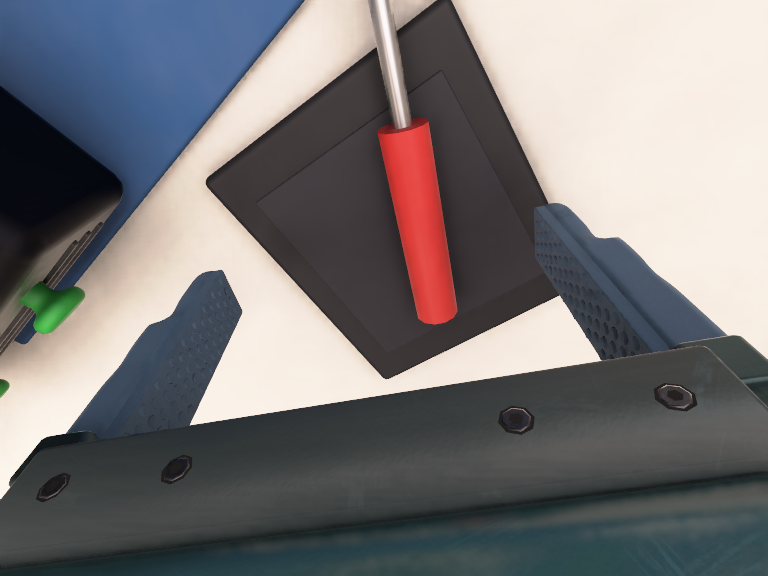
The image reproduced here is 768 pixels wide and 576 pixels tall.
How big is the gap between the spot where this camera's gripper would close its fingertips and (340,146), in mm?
45

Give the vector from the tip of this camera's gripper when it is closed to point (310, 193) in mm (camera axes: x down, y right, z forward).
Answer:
(-28, -26, 12)

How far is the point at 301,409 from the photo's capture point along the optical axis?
68 millimetres

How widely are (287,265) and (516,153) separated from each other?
0.103m

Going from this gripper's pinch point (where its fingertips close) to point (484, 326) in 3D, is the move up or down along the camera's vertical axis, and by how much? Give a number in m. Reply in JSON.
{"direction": "down", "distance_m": 0.028}

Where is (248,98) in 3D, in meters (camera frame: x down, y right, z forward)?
(-0.069, -0.049, 0.153)

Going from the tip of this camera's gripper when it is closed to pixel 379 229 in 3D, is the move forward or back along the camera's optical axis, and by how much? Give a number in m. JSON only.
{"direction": "forward", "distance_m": 0.020}

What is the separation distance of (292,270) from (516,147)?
104 mm

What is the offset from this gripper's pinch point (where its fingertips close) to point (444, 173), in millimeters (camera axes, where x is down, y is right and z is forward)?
(-35, 25, 8)

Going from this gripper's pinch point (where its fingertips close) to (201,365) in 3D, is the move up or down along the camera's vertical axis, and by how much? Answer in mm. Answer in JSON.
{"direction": "down", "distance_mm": 33}

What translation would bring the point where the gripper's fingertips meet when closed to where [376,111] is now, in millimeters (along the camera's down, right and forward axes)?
(-54, 0, -3)

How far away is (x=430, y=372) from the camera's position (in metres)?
0.226

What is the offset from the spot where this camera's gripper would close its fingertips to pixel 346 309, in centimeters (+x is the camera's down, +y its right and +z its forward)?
(1.9, -1.5, 4.4)

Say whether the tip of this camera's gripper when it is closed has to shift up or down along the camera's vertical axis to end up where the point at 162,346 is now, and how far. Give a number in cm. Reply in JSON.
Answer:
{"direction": "down", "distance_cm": 2.5}

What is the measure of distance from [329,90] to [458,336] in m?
0.123

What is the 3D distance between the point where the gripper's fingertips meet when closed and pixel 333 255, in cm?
3.3

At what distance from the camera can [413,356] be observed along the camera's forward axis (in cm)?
21.2

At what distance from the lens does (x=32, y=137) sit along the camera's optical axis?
14.2cm

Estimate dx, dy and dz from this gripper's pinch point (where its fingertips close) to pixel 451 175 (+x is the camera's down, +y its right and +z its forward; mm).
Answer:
(-34, 28, 8)

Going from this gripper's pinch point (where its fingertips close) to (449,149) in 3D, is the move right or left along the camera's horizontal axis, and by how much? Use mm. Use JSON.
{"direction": "right", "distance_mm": 26}
